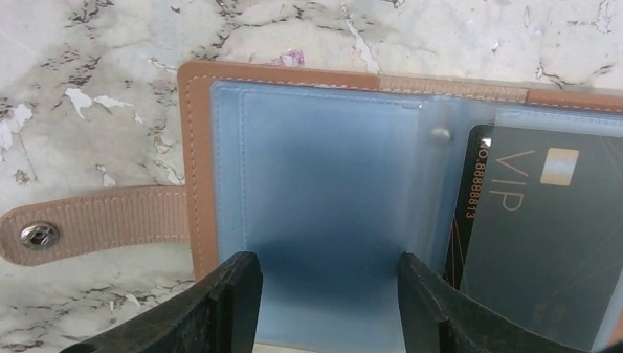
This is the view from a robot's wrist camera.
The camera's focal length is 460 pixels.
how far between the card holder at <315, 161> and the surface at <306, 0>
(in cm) They're about 4.6 cm apart.
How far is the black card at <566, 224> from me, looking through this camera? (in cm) About 14.2 cm from the camera.
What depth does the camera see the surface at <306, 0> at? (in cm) I'd estimate 13.0 cm.
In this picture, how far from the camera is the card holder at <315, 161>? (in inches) I'd say 5.6 in.
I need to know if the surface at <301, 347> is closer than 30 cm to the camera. yes
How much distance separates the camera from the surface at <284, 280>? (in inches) 6.3 in.
